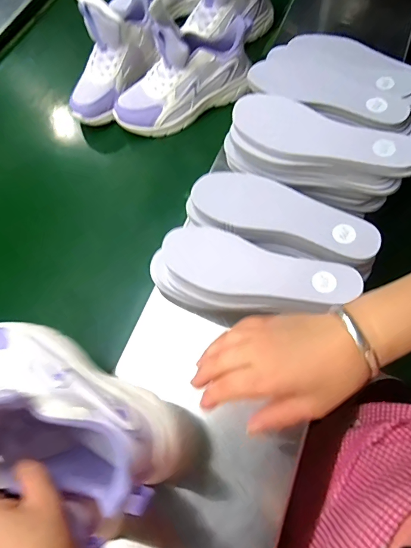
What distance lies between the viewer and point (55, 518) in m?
0.27

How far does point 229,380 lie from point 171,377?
0.24 metres

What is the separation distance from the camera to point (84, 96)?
0.64 m

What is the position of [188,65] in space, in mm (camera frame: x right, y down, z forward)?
(-27, -334, 592)

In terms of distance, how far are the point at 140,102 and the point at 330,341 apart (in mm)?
538

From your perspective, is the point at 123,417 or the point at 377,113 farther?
the point at 377,113

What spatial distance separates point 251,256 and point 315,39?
433mm

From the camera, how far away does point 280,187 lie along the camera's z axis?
473 millimetres

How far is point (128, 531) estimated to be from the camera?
0.45m

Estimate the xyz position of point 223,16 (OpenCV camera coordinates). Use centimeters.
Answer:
(3.3, -46.2, 66.4)

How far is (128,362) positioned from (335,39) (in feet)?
2.00

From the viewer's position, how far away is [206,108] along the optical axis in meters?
0.66

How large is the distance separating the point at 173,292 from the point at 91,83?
0.42 m

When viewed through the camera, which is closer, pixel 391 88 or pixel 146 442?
pixel 146 442

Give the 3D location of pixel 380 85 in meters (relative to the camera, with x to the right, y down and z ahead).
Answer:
(0.268, -0.289, 0.566)

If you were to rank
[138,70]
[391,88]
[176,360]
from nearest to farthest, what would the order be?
[176,360]
[391,88]
[138,70]

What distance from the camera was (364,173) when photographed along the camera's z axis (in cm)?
45.3

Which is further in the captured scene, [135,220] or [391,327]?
[135,220]

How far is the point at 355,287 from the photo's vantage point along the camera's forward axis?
1.344 feet

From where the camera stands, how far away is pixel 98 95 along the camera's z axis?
642 millimetres

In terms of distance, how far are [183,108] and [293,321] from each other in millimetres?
483

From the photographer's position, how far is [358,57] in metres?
0.58

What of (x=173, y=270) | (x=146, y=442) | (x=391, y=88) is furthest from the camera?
(x=391, y=88)
